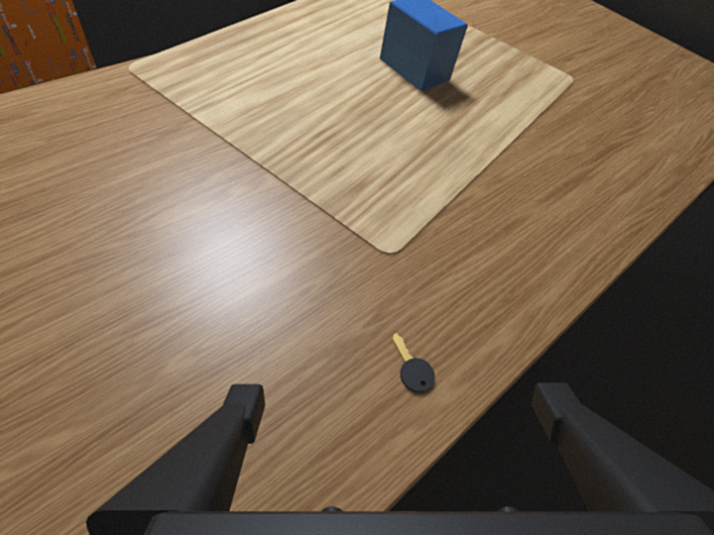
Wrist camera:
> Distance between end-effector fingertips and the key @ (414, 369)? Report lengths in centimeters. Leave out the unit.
18.0
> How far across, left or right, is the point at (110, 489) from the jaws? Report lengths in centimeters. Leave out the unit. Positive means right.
-15.6
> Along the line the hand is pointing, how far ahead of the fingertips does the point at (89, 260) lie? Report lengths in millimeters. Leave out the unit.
196
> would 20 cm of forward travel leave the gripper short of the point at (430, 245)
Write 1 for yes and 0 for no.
1
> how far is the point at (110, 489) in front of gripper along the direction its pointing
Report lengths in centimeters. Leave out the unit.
6.5
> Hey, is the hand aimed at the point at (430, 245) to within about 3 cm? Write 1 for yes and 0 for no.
0
